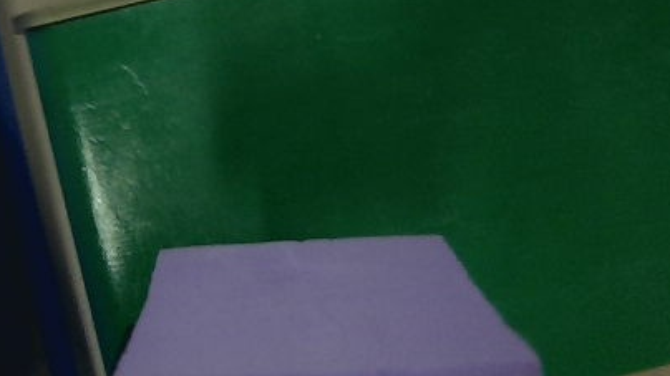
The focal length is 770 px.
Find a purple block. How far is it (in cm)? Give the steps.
Position in the image: (312, 360)
Endpoints: (121, 360), (538, 360)
Span in the image = 538 − 121 = 417 px
True span ≈ 6.4 cm
Distance = focal length × true span / span in the image = 770 × 6.4 / 417 = 11.8 cm
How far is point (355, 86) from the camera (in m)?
0.235
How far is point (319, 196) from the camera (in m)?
0.238
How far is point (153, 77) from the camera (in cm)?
23.3
